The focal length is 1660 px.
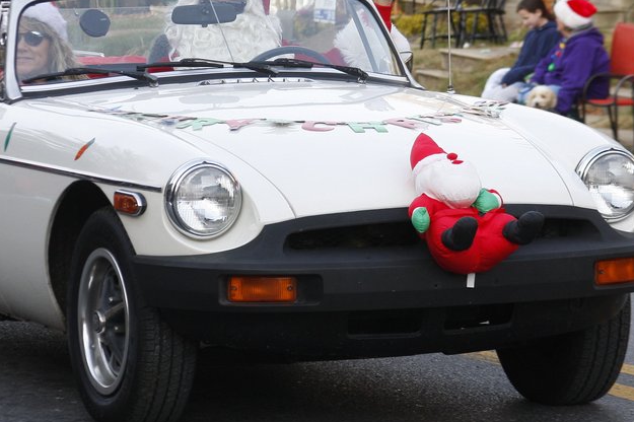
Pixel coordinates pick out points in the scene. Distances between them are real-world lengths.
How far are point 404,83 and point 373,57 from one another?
18 centimetres

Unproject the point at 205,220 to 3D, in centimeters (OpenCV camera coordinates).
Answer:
(-33, 3, 489)

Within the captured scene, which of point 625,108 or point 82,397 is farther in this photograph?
point 625,108

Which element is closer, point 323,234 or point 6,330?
point 323,234

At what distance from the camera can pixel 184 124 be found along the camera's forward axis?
5281 millimetres

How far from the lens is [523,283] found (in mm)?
5023

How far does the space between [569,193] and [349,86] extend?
1351mm

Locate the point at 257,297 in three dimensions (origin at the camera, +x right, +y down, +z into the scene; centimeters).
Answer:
(-17, 25, 483)

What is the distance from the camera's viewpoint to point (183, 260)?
4.87 m

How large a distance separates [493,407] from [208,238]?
1498 mm

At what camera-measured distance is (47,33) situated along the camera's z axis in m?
6.29

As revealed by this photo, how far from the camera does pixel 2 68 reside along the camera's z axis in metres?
6.27

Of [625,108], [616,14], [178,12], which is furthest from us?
[616,14]

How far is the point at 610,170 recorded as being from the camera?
18.0 feet

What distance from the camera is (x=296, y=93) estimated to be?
600 centimetres

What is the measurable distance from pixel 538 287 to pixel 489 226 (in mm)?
268

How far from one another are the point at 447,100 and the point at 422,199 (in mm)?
1331

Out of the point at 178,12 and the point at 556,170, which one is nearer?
the point at 556,170

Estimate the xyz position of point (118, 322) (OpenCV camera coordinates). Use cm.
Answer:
(-63, 35, 526)

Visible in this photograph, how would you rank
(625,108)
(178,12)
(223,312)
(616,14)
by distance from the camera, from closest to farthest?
(223,312)
(178,12)
(625,108)
(616,14)

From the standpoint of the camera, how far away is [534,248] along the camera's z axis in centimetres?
508

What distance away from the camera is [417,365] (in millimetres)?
6582

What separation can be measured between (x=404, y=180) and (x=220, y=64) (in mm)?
1554
